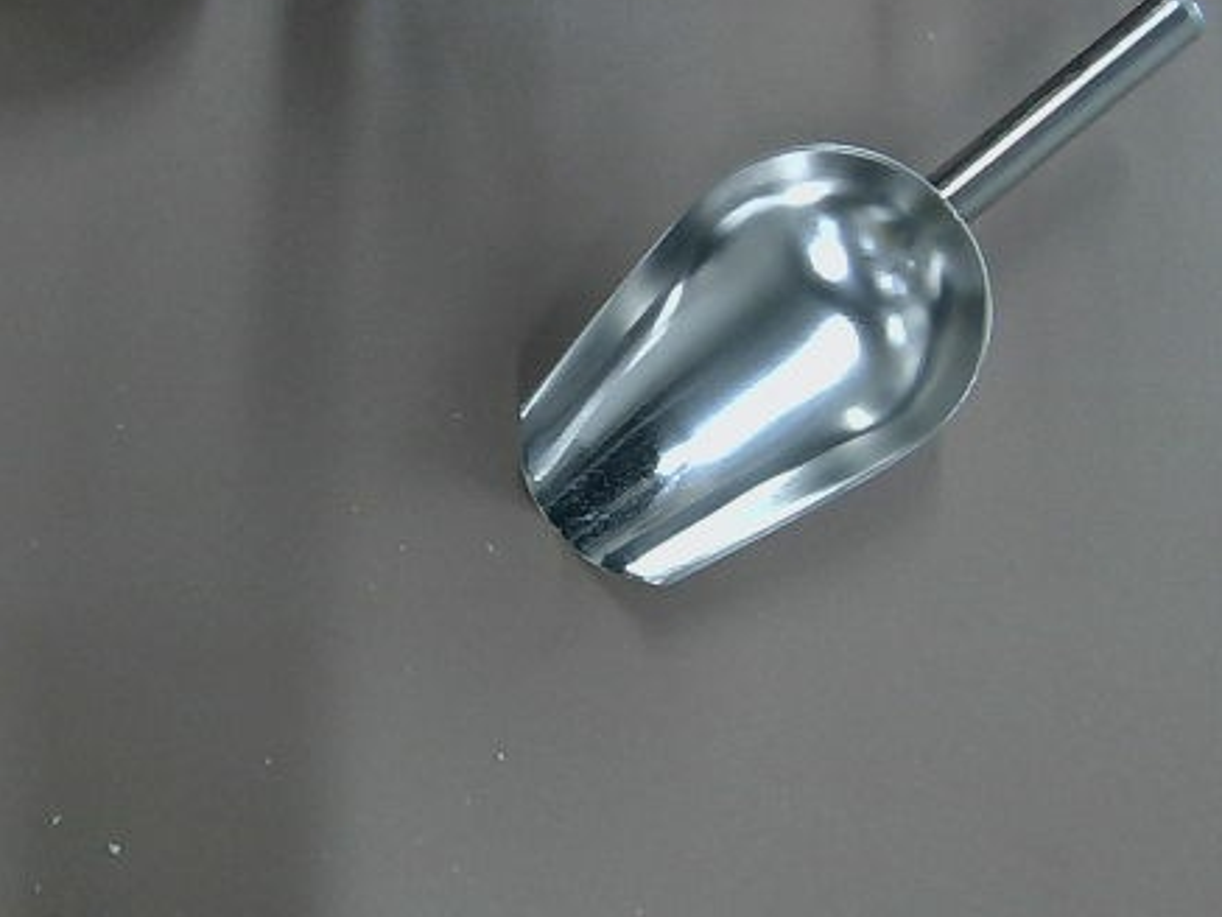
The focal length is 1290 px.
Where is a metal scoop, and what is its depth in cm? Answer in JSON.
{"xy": [789, 339], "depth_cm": 39.2}
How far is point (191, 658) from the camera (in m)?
0.394
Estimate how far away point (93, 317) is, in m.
0.410
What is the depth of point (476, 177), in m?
0.421
